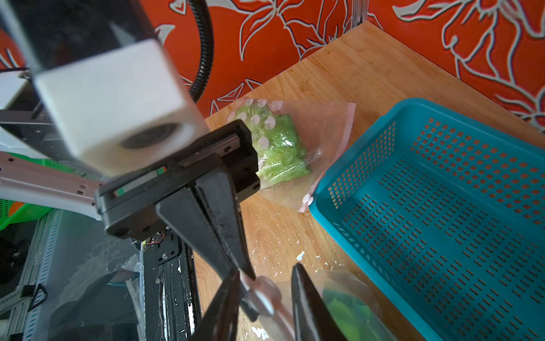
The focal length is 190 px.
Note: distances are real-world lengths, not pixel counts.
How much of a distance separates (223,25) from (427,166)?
581 mm

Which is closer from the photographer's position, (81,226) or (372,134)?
(372,134)

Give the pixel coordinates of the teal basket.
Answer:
[442,206]

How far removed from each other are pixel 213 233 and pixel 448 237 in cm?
39.8

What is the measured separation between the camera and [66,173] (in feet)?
1.017

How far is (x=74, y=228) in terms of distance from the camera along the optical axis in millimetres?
623

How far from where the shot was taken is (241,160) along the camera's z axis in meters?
0.141

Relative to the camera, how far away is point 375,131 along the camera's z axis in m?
0.326

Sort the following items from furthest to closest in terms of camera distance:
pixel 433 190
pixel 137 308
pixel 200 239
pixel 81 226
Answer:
1. pixel 81 226
2. pixel 137 308
3. pixel 433 190
4. pixel 200 239

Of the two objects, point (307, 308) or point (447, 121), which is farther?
point (447, 121)

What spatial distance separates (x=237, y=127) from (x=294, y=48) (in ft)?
2.028

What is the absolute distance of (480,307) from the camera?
0.272 meters

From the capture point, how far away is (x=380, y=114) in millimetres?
453

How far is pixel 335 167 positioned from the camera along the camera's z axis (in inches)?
12.67

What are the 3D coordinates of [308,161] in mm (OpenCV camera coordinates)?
(83, -9, 381)

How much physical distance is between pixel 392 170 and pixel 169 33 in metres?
0.612

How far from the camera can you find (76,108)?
0.047 m

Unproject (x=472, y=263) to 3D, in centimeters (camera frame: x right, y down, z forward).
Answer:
(31.7, 14.0, 29.4)
